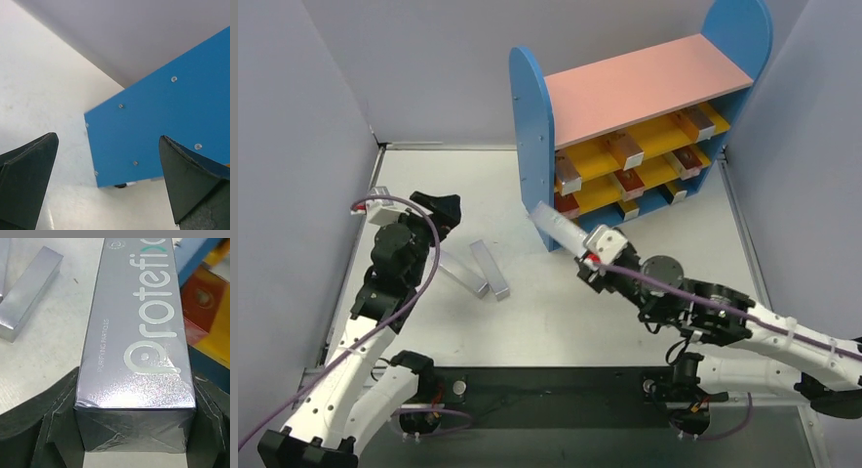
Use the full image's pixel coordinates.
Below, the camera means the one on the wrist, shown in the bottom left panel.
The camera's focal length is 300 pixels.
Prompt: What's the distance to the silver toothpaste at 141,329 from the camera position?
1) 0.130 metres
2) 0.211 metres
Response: 1

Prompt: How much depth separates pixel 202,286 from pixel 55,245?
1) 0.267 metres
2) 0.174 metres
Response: 2

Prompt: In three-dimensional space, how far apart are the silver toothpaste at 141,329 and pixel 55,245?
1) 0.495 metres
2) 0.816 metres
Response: 1

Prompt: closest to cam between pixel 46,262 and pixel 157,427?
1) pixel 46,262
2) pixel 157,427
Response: 2

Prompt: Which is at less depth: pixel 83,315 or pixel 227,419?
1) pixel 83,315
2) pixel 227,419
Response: 2

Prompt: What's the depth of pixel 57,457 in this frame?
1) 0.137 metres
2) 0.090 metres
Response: 2

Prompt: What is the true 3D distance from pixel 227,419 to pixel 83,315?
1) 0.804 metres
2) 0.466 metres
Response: 2

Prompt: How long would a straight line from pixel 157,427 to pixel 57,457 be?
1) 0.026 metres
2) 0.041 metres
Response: 2

